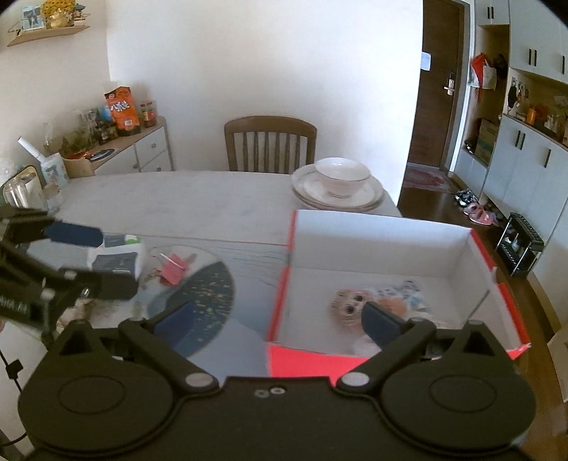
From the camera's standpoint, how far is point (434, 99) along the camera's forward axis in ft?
7.227

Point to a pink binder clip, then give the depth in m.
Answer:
(174, 271), 0.397 m

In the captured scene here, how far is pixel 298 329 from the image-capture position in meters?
0.329

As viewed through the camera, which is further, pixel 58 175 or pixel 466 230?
pixel 58 175

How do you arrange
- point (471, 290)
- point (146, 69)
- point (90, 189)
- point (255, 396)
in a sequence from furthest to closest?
point (146, 69) → point (90, 189) → point (471, 290) → point (255, 396)

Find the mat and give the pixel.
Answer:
(199, 305)

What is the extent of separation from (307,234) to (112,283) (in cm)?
28.1

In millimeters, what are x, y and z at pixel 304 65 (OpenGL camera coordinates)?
(119, 810, -1006)

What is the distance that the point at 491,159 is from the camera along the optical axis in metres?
1.753

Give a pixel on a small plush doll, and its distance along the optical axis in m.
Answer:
[350, 305], 0.318 m

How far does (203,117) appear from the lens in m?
1.221

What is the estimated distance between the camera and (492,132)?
66.65 inches

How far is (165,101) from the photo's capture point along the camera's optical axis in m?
1.168

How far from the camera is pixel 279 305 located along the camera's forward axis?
0.234 meters

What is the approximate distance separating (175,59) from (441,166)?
2.965m

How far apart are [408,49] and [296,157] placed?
79.2 centimetres

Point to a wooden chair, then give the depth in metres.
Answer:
[270, 144], 1.245 metres

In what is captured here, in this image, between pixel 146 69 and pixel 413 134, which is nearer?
pixel 146 69

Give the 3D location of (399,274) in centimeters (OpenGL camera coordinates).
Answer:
(19.8, -5.2, -39.8)

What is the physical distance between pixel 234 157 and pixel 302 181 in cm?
82.6

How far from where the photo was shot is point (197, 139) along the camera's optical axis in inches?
51.23
